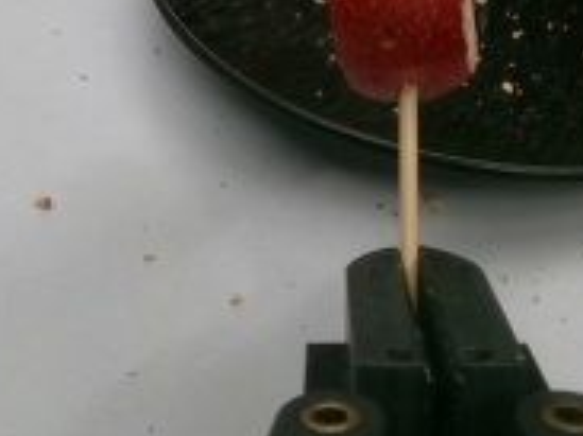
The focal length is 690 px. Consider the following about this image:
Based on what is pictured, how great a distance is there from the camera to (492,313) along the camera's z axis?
85mm

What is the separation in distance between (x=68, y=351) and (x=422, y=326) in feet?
0.288

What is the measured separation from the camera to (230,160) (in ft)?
0.609

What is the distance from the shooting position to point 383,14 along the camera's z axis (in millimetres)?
98

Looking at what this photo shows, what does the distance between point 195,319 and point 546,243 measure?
0.285 ft

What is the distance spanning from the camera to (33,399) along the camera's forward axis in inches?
5.61

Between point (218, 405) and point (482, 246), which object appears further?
point (482, 246)

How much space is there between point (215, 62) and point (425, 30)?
0.283 feet

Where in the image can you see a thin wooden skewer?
(409, 179)

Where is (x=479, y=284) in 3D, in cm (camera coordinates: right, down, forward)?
(2.6, 0.9, 9.3)

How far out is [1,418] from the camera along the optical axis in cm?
14.0

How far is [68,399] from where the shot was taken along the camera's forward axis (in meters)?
0.142

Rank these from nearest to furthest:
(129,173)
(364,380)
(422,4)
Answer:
(364,380)
(422,4)
(129,173)

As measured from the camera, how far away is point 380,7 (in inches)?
3.84

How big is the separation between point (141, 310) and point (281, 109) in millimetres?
56

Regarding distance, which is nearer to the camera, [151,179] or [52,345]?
[52,345]

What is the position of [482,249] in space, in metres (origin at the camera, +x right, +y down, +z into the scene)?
(0.047, 0.008, 0.166)

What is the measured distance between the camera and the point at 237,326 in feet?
0.502
